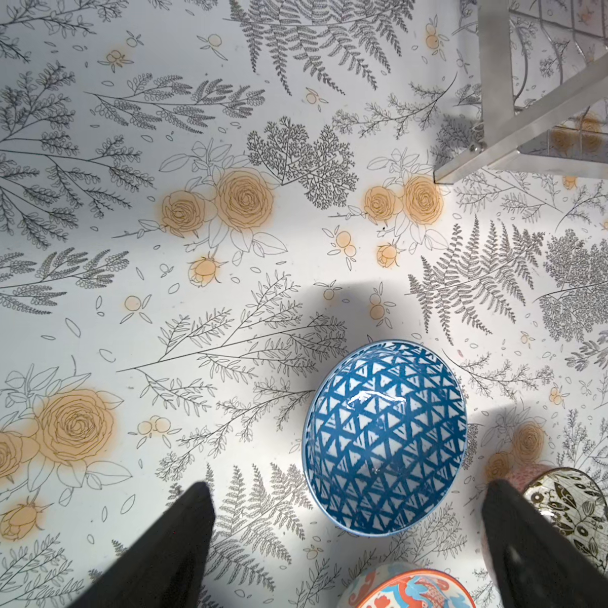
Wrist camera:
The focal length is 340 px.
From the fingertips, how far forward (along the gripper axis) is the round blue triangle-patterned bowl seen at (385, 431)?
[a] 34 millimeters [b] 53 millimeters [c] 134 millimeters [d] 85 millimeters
[c] 134 millimeters
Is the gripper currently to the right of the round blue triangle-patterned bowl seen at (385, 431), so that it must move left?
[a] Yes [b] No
[b] No
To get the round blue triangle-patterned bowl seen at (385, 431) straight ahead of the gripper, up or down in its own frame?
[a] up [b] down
[b] down
